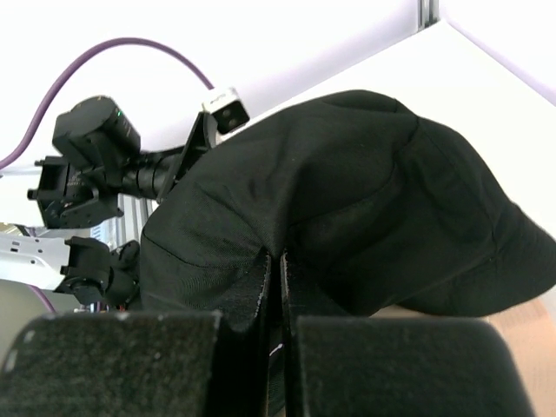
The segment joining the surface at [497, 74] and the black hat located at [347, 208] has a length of 0.57 m.
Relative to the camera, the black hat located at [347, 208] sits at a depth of 0.17 m.
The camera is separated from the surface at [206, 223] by 0.16 m.
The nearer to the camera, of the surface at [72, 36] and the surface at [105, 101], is the surface at [105, 101].
